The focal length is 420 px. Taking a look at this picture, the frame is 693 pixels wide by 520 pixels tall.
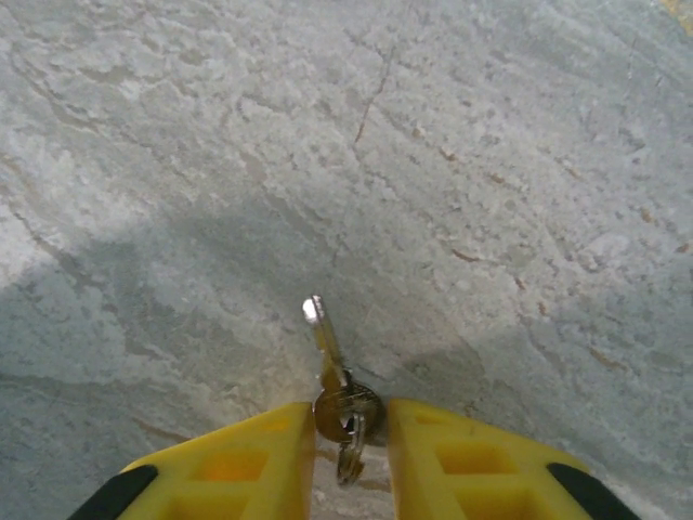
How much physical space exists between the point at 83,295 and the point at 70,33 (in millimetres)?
61

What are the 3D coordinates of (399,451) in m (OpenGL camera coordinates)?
(0.010, -0.036, -0.080)

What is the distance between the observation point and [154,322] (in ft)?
0.33

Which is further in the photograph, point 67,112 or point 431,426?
point 67,112

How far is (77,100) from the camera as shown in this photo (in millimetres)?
97

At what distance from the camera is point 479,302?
88mm

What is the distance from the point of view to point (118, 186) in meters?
0.10

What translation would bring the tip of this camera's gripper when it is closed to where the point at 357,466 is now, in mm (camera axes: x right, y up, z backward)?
(1, -10, 0)

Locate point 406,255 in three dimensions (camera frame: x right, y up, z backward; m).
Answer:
(0.012, 0.001, -0.089)

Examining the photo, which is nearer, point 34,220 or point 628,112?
point 628,112

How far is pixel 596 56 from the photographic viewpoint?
0.08m

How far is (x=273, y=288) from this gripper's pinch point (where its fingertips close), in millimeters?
34

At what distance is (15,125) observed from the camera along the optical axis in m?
0.10

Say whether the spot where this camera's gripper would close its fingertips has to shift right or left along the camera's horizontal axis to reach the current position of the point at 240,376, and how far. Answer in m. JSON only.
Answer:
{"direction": "left", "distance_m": 0.026}

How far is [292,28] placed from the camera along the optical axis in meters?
0.09

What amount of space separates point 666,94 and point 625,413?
0.06m

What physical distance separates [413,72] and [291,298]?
0.05 m

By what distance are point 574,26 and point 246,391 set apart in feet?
0.33

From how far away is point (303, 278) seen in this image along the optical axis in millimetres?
93

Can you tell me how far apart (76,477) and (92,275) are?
54 millimetres

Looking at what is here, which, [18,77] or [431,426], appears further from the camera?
[18,77]

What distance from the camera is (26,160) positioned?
101 millimetres

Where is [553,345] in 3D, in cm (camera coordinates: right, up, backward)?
(4.2, -1.7, -8.6)

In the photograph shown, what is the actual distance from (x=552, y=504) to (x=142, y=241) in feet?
0.31
